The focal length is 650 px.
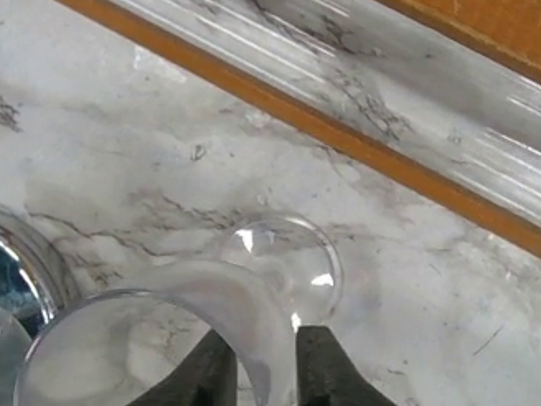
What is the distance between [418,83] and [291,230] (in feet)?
0.317

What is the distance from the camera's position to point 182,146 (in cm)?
34.7

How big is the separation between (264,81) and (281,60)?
0.045ft

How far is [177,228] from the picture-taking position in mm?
348

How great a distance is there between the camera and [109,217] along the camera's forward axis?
1.167ft

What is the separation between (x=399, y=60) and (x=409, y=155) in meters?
0.047

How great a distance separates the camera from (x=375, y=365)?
330mm

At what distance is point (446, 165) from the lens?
1.050 ft

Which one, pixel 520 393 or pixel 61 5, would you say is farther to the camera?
pixel 61 5

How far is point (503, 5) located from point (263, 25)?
0.188 m

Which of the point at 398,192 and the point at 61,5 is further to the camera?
the point at 61,5

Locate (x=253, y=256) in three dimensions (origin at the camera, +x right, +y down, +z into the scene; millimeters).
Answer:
(-9, 28, 341)

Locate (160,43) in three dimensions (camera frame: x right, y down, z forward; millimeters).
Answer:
(-53, -77, 326)

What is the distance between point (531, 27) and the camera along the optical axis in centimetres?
16.2

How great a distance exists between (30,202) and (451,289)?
0.760 ft

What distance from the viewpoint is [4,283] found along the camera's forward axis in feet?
1.128

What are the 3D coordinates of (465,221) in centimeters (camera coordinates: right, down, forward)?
(9.7, 1.0, 32.0)

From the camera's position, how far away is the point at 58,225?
362 millimetres

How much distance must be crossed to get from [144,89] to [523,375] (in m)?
0.245

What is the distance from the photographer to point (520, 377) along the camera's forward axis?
1.036ft

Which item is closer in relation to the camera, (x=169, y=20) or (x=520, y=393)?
(x=520, y=393)
